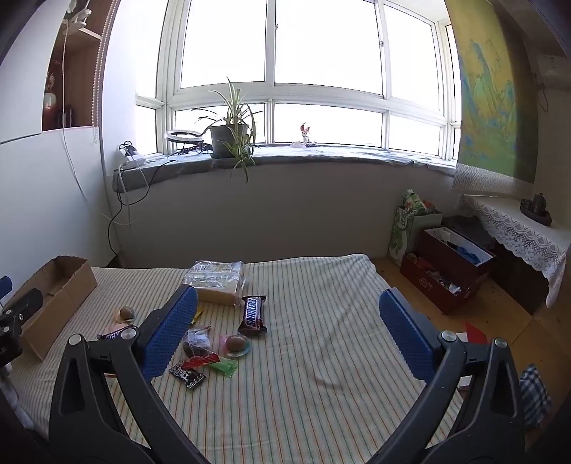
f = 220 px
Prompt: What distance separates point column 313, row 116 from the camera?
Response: 138.7 cm.

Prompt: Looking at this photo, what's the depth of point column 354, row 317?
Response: 30.8 cm.

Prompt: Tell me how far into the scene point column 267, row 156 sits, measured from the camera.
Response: 70.0 cm.

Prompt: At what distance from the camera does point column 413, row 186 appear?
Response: 82.3 cm.

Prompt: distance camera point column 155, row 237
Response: 71.3 cm.

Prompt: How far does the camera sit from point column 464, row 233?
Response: 71.8 cm.

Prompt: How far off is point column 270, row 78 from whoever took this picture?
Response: 122.7 cm.

